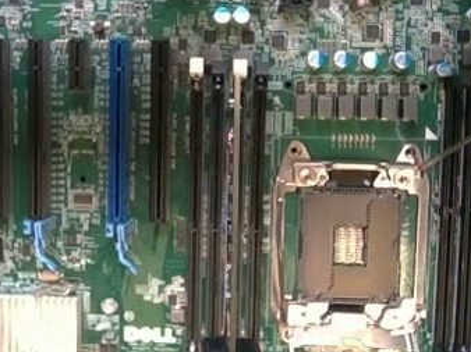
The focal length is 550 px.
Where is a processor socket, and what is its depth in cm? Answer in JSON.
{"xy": [350, 240], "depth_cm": 27.6}
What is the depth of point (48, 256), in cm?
27.1
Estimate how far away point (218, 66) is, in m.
0.256
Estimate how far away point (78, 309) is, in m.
0.278
